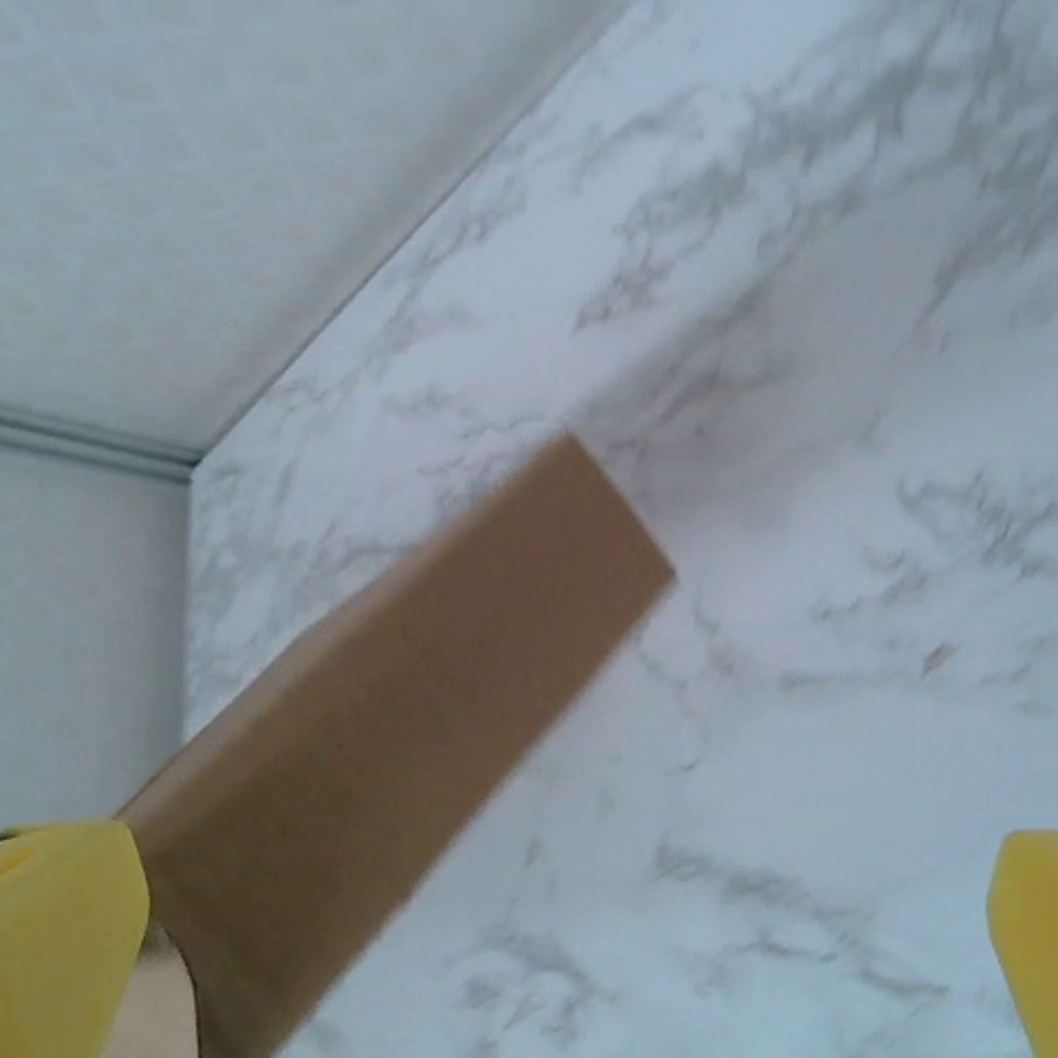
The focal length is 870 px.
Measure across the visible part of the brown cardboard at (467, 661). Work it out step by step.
Physical size ≈ 14.2 cm
Edges: (181, 948), (625, 504)
Size in the image = sqrt((625 - 181)^2 + (948 - 504)^2) = 628 px
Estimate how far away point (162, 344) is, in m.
0.753
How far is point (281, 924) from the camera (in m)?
0.159
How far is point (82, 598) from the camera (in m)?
0.822
